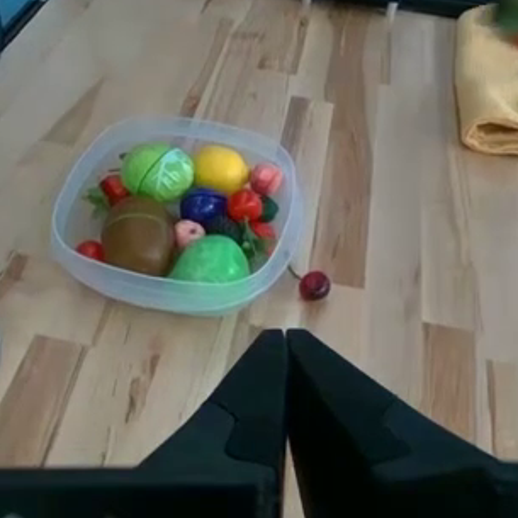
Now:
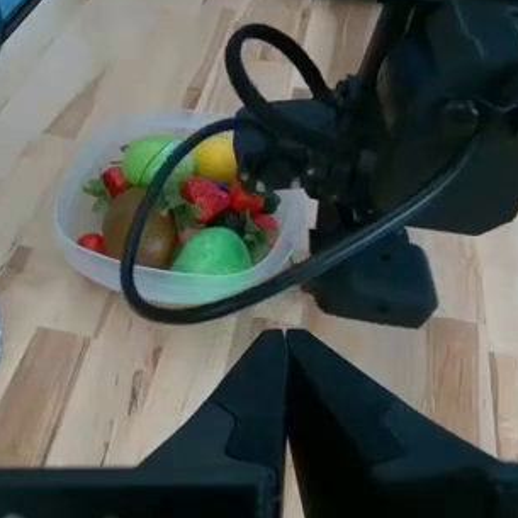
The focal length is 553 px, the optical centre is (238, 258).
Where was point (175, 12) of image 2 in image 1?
[174, 20]
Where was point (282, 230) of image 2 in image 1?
[280, 238]
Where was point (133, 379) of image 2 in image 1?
[130, 386]
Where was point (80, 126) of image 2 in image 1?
[79, 133]
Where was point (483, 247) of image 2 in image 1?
[479, 254]
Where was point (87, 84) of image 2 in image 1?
[86, 91]
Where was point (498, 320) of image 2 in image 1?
[495, 328]
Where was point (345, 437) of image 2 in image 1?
on the gripper
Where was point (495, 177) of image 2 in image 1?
moved
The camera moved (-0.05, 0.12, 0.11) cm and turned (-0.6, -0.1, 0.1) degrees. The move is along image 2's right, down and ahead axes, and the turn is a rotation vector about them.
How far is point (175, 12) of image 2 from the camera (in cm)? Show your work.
In image 1: (174, 20)
Lens distortion: small
Without the rotation = (174, 20) rotated by (0.6, 0.1, -0.1) degrees = (174, 13)
Parallax in x = 174 − 175 = -1 px, too small to triangulate
Depth ≈ 63.4 cm
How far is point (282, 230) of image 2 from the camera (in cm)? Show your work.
In image 1: (280, 238)
Lens distortion: small
Without the rotation = (280, 238) rotated by (0.6, 0.1, -0.1) degrees = (281, 232)
Parallax in y = 232 − 230 = 2 px, too small to triangulate
Depth ≈ 39.9 cm
